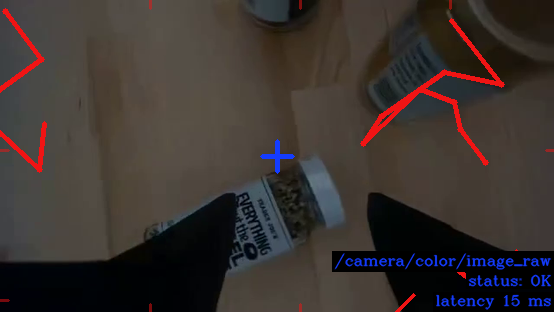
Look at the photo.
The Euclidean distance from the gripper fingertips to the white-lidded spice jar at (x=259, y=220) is 5.0cm.
